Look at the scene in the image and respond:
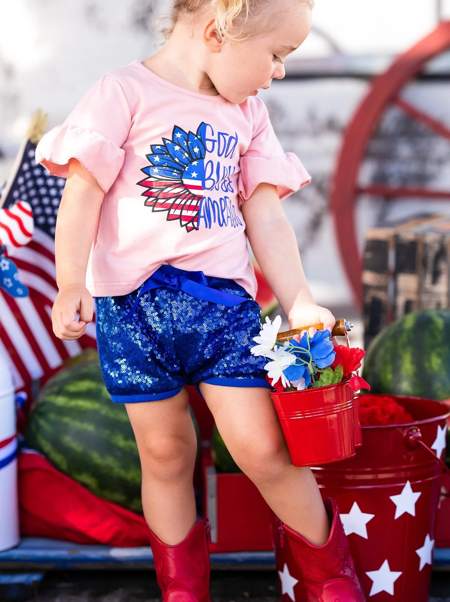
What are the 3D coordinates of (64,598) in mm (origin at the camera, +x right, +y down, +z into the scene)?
(-490, 911, 2372)

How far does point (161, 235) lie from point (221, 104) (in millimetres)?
387

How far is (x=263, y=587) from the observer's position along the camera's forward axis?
243cm

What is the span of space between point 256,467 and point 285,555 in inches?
15.2

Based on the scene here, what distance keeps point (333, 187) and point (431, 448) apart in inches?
78.6

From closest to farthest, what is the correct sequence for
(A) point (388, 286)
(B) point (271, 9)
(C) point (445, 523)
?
(B) point (271, 9) → (C) point (445, 523) → (A) point (388, 286)

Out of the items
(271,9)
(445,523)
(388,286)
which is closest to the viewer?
(271,9)

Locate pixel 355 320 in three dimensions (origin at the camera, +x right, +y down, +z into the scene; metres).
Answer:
(0.66, 0.10, 3.91)

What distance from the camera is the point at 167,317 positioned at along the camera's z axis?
1.91 meters

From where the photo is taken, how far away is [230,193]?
2.05m

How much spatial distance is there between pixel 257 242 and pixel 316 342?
41 centimetres

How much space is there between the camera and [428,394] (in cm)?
268

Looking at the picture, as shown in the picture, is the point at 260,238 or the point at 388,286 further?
the point at 388,286

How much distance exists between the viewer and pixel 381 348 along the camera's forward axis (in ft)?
9.33

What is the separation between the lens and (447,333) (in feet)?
9.05

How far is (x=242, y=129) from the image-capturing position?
2042 millimetres

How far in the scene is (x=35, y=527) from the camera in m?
2.60

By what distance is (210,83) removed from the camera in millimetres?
2002

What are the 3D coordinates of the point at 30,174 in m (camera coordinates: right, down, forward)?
(-0.75, -0.48, 2.95)

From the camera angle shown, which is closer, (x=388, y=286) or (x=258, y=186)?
(x=258, y=186)

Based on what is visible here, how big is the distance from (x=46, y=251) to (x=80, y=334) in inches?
52.1

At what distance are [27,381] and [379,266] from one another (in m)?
1.62

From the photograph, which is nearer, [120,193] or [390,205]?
[120,193]
